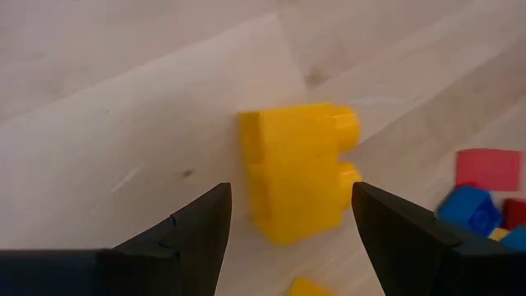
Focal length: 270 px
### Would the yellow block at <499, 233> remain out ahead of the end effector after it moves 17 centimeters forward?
No.

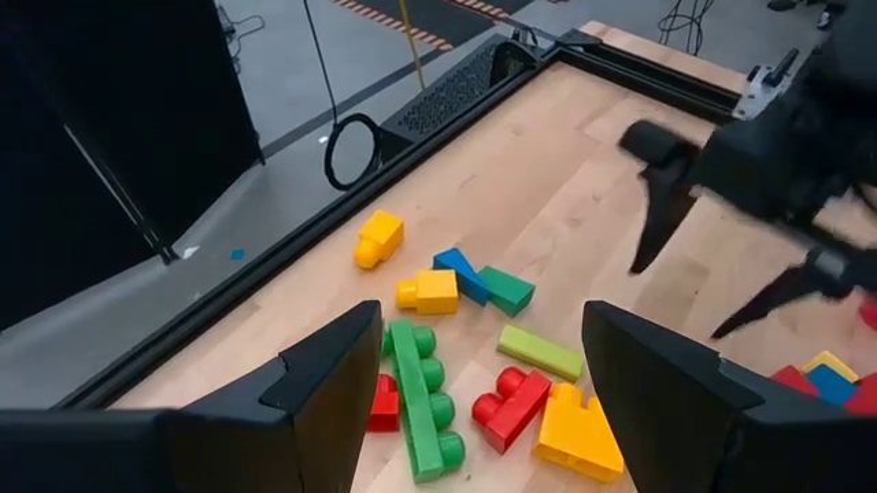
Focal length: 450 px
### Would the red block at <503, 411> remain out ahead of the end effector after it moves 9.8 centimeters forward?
Yes.

